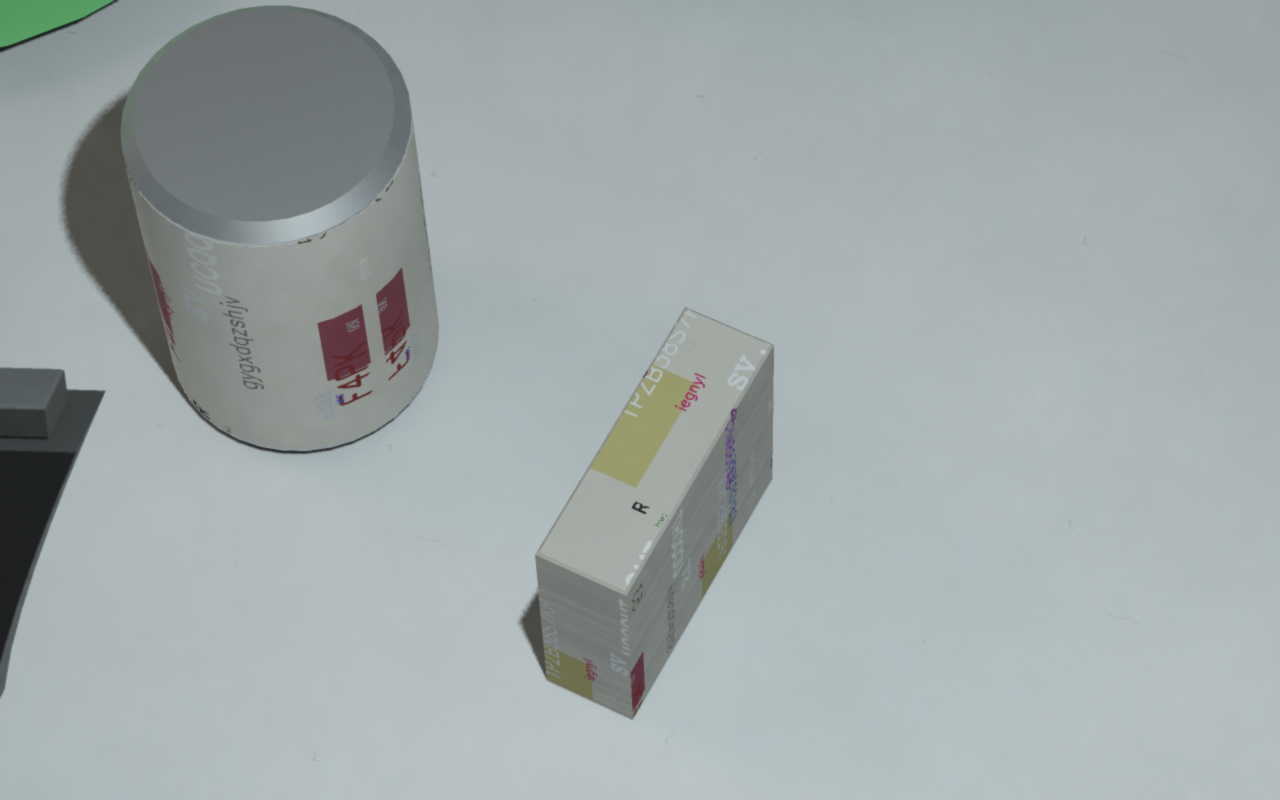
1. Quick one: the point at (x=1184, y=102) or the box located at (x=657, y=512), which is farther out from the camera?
The point at (x=1184, y=102).
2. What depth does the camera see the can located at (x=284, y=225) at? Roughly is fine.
Approximately 0.96 metres.
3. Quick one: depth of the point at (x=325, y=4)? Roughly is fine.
Approximately 1.13 metres.
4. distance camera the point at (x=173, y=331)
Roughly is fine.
Approximately 1.03 metres.
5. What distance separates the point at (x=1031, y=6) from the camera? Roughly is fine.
Approximately 1.12 metres.
